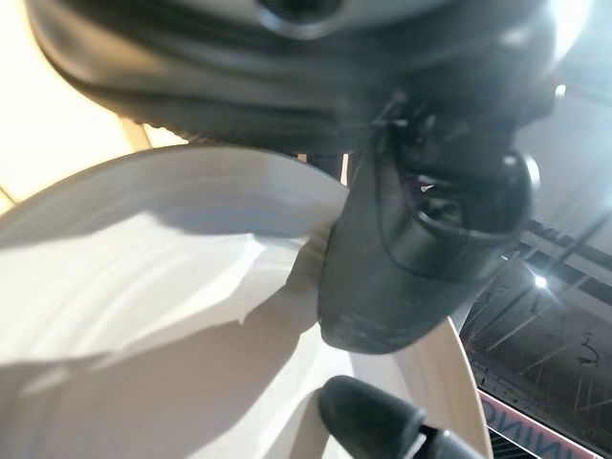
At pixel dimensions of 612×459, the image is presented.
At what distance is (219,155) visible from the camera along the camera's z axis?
7.7 centimetres

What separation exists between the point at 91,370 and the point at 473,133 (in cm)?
10.4

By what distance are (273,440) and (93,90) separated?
4.26 inches

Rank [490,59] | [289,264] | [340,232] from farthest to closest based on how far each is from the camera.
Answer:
[289,264], [340,232], [490,59]

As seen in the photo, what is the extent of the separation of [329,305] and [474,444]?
0.103 meters

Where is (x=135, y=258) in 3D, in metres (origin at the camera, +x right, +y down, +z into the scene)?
(-0.054, 0.005, 0.085)

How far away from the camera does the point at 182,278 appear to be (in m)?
0.098

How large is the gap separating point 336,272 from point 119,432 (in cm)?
6.9

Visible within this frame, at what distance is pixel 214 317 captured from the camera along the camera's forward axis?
104 millimetres

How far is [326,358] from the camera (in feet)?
0.352

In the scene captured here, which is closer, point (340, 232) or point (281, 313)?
point (340, 232)

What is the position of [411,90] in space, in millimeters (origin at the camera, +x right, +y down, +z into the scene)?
(17, -28, 55)

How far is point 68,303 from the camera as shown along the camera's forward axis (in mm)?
71

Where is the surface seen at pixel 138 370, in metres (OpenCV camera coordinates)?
(-0.053, 0.038, 0.085)

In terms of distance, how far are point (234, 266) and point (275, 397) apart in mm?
49

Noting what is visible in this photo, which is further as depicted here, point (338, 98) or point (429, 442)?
point (429, 442)

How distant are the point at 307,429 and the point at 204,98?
0.105 metres

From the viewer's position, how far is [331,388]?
0.342 ft

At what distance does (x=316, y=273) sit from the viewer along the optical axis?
101 millimetres

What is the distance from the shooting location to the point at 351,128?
6.4 centimetres

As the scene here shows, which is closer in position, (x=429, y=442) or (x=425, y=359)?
(x=429, y=442)

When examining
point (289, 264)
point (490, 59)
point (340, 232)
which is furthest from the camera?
point (289, 264)

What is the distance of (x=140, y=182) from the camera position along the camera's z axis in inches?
3.01
